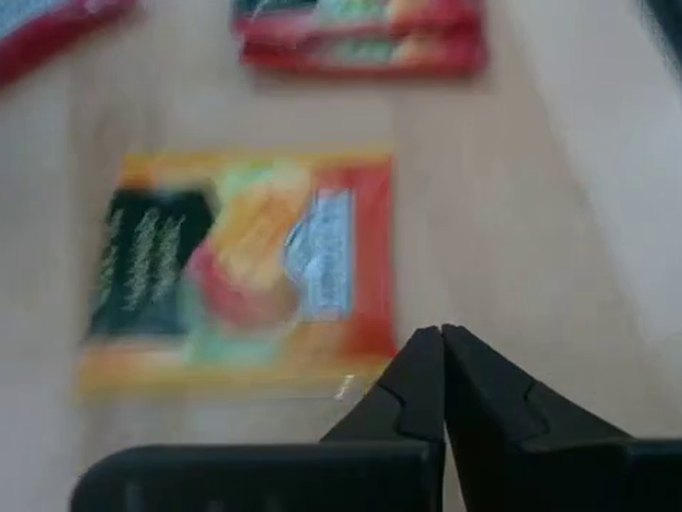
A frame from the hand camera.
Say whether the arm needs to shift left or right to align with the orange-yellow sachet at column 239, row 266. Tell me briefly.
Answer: I'd say left.
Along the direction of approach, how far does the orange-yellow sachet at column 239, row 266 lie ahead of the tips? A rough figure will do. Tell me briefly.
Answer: The orange-yellow sachet at column 239, row 266 is 2 cm ahead.
